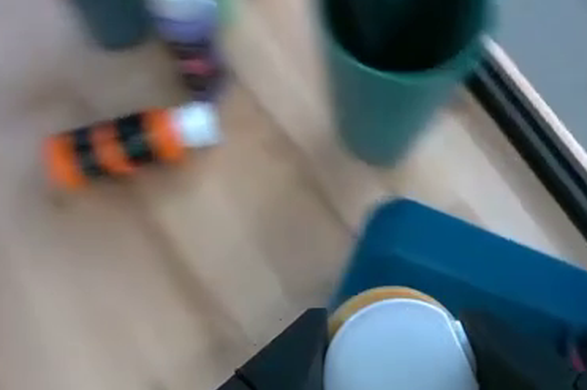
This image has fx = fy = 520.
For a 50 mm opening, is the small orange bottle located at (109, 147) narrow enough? Yes
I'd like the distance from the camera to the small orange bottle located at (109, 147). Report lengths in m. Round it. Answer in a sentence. Looking through the camera, the small orange bottle located at (109, 147) is about 0.31 m away.
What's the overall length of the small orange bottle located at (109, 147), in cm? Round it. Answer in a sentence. The estimate for the length of the small orange bottle located at (109, 147) is 10 cm.
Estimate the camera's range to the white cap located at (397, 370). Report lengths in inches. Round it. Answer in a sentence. The camera sees the white cap located at (397, 370) at a depth of 3 in.
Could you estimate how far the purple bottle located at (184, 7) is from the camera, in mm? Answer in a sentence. From where the picture was taken, the purple bottle located at (184, 7) is about 271 mm away.
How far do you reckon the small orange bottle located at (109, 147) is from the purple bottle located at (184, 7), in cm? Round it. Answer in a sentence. The distance of the small orange bottle located at (109, 147) from the purple bottle located at (184, 7) is about 9 cm.
